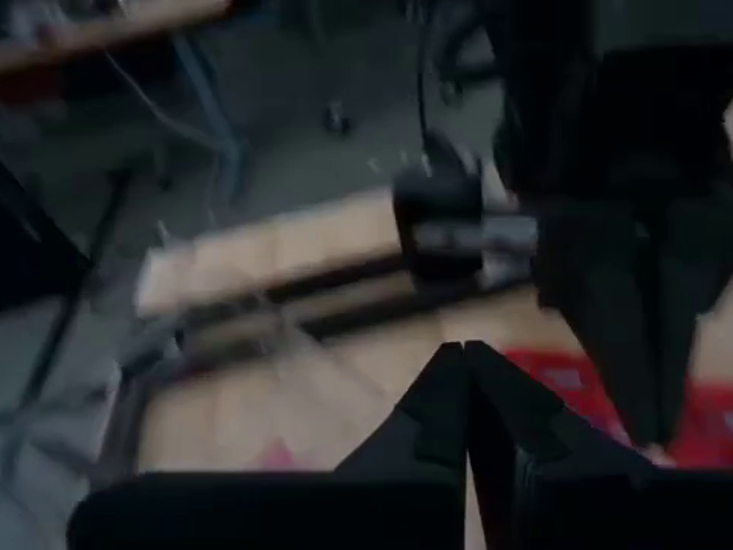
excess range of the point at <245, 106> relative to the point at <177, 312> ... 2.27 meters.
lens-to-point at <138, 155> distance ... 2.64 meters.
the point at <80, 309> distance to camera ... 1.92 meters.
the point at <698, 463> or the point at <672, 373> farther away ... The point at <698, 463>.
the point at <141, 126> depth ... 2.89 meters.
